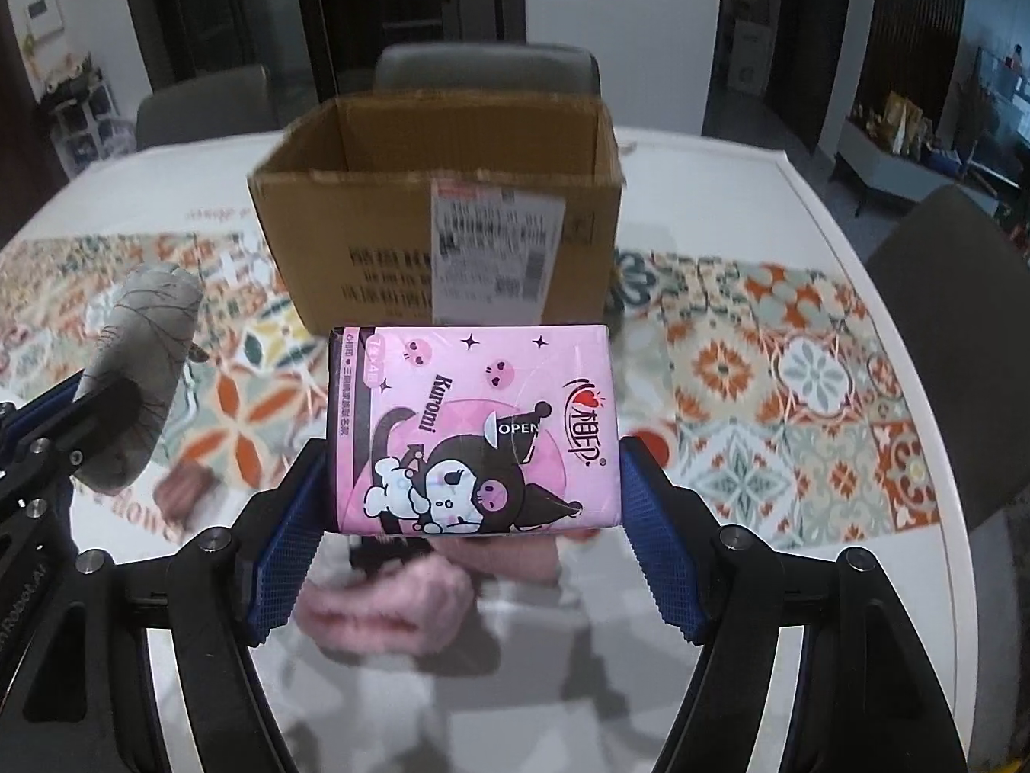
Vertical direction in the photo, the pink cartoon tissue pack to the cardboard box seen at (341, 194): up.
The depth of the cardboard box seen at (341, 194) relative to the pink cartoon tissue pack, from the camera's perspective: farther.
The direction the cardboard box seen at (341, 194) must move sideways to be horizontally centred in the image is right.
